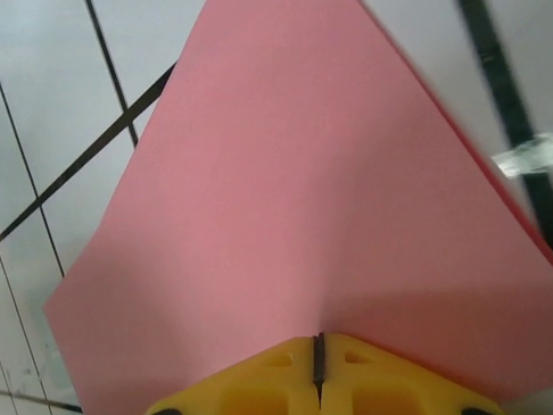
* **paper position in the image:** (311, 180)
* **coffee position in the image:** not found
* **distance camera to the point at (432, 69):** 7 centimetres
